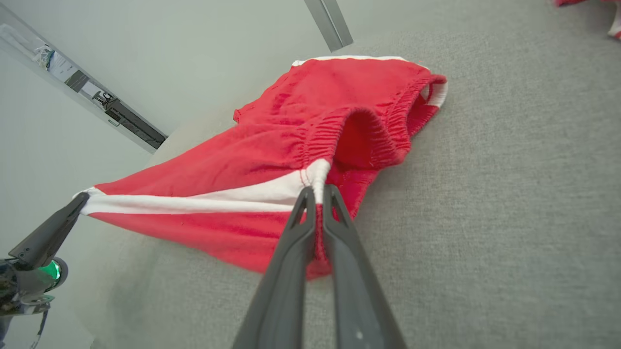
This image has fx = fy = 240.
estimated depth of point (92, 152)	84cm
distance from point (481, 126) to point (132, 64)	116cm
point (541, 239) ↔ point (136, 84) distance	127cm
point (541, 239) z distance from camera	12cm
point (472, 221) observed depth	14cm
